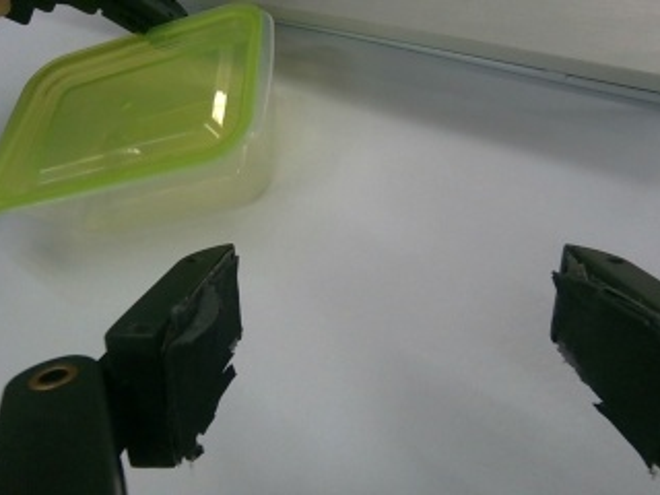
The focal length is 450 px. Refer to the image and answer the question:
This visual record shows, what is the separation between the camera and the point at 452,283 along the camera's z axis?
0.609 feet

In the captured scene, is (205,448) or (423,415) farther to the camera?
(205,448)

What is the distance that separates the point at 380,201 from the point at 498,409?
0.106m

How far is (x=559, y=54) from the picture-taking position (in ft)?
0.675

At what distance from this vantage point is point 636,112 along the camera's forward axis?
19.4 cm

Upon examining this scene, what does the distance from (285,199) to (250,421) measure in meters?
0.109

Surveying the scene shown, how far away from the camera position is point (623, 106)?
19.8 centimetres

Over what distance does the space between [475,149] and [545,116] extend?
0.121ft

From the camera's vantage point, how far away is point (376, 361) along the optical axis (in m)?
0.181

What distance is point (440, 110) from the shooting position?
230 millimetres

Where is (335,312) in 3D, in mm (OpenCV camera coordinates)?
(3, 28, 196)

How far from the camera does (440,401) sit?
0.166 meters

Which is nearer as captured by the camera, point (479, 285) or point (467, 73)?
point (479, 285)

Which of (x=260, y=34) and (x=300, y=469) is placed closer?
(x=300, y=469)

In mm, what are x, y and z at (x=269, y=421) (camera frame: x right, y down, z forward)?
(-24, 71, 183)

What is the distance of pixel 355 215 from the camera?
21.6 centimetres

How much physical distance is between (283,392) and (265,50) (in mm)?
163

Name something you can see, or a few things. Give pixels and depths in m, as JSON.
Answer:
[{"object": "lime-green lid", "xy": [126, 114], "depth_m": 0.244}]
